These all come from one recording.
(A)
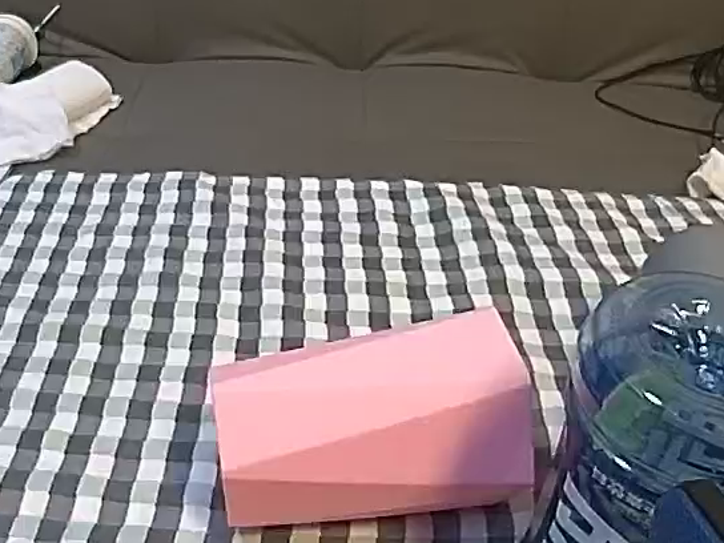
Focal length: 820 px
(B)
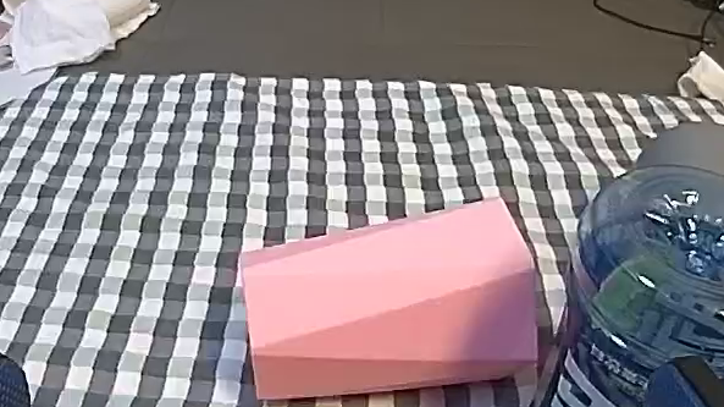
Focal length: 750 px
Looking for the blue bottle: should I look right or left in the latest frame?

Right

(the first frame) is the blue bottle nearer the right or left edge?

Right

